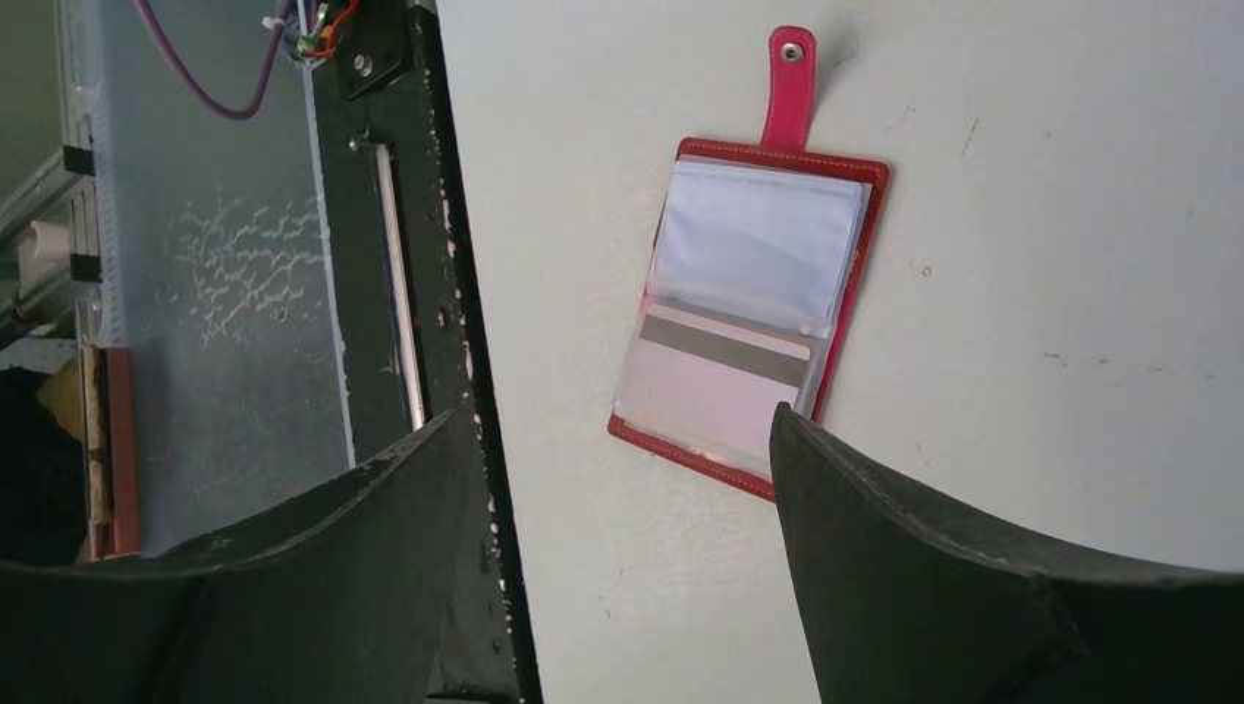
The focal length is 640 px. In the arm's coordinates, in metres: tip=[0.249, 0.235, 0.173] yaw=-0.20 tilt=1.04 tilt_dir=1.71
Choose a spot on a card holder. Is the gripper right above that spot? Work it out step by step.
Card holder: pixel (770, 213)
Where the gripper would land: (801, 406)
Error right in the image ≈ -0.009 m
Error up in the image ≈ 0.089 m
Image right, in the arm's axes = (cos(yaw), sin(yaw)) = (cos(-0.20), sin(-0.20)) = (0.980, -0.199)
Image up, in the arm's axes = (-sin(yaw), cos(yaw)) = (0.199, 0.980)
Move = error right × image right + error up × image up = -0.009 × (0.980, -0.199) + 0.089 × (0.199, 0.980) = (0.009, 0.089) m
Goal = tip + move = (0.249, 0.235) + (0.009, 0.089) = (0.258, 0.324) m
Distance to move = √(0.009² + 0.089²) = 0.089 m
Lined up (within 0.02 m)? 0.089 ≥ 0.02, so no
